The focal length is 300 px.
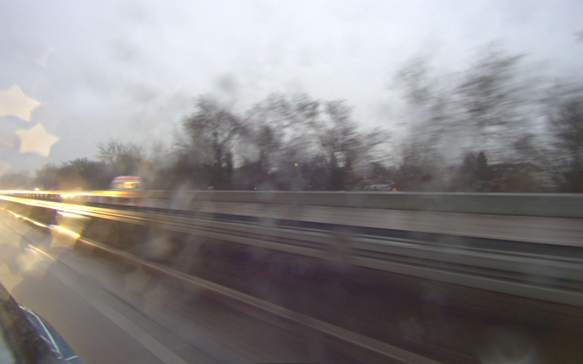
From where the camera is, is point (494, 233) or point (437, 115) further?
point (437, 115)

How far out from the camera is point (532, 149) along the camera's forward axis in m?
15.6

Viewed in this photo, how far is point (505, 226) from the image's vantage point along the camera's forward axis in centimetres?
281

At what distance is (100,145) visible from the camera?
184 feet

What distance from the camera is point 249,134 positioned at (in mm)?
31686

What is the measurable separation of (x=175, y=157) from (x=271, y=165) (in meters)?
15.8

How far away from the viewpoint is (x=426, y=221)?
3.18 meters

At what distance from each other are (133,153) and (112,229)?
42.6 metres

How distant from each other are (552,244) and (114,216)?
929 cm

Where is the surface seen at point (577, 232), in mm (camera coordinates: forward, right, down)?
(2532, 2432, 417)

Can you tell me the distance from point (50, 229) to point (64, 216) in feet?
17.7

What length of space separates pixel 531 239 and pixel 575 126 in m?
17.2

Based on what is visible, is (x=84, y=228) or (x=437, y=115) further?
(x=437, y=115)

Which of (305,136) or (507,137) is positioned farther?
(305,136)

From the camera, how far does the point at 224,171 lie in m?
40.7

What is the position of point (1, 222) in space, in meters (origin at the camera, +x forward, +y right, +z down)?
(13.63, -12.84, 1.81)

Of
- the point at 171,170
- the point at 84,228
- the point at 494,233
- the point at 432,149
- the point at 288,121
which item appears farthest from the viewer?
the point at 171,170

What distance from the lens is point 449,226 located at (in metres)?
3.13

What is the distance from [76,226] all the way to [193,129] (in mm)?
24258

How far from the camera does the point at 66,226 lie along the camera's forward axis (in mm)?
10880

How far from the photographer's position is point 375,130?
31.1 m

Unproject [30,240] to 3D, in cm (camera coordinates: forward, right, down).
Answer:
(841, -711, 163)

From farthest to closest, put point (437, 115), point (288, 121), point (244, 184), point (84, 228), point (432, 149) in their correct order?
1. point (244, 184)
2. point (288, 121)
3. point (432, 149)
4. point (437, 115)
5. point (84, 228)
